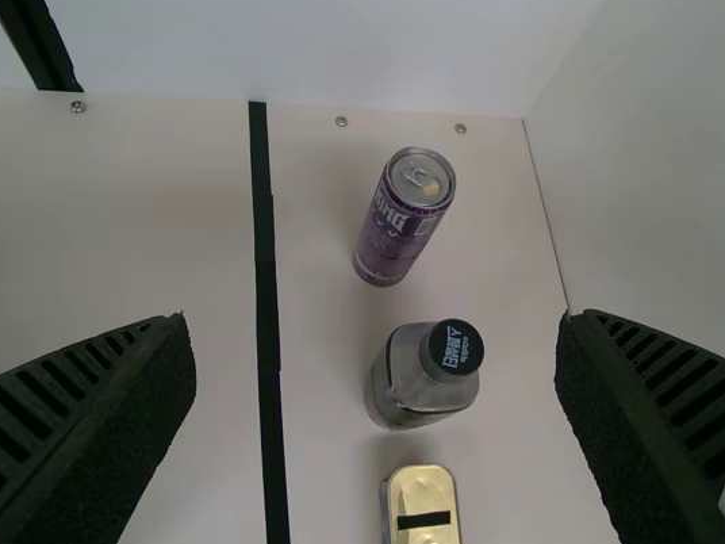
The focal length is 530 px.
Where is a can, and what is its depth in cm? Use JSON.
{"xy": [414, 195], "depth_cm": 39.4}
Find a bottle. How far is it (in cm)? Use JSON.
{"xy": [422, 382], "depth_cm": 35.6}
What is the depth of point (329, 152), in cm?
56.5
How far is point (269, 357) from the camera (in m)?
0.470
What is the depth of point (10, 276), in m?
0.439
